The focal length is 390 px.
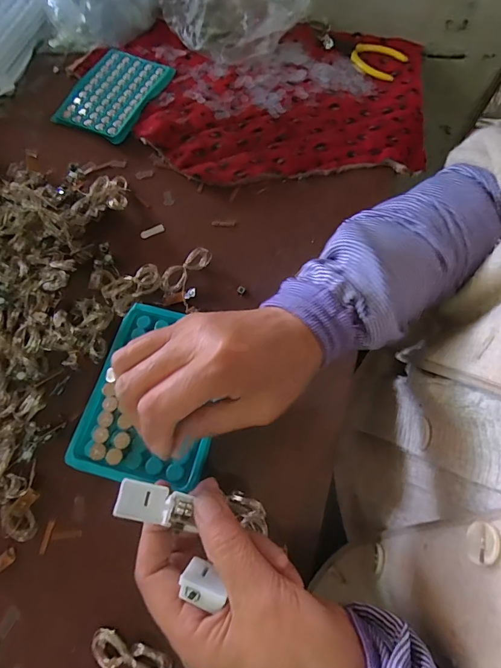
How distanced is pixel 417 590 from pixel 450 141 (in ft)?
2.03

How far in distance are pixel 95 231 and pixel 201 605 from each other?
0.33m

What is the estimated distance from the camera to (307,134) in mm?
442

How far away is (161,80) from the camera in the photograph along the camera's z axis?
0.47 metres

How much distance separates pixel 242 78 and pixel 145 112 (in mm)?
125

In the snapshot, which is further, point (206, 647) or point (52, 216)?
point (52, 216)

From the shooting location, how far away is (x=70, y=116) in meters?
0.45

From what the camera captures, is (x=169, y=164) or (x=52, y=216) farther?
(x=169, y=164)

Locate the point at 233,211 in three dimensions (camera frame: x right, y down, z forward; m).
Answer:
(-0.018, -0.125, 0.403)

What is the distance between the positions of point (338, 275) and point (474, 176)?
13.7 centimetres

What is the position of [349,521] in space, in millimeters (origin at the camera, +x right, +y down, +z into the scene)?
(97, 185, 388)

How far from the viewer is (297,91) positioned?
467 millimetres

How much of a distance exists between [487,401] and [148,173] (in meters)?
0.38

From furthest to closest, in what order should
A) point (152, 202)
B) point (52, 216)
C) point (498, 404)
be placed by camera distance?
point (152, 202)
point (52, 216)
point (498, 404)

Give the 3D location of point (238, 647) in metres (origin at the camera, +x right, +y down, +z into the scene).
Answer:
(-0.006, 0.152, 0.190)

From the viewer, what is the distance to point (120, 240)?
1.283 feet

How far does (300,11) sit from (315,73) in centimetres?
6.4

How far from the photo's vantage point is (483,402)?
0.24 meters

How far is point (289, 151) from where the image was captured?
16.64 inches

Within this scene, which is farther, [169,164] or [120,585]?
[169,164]

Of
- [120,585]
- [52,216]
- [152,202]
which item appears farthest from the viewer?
[152,202]

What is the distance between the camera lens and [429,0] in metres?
0.47

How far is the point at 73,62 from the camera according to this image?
0.48 m
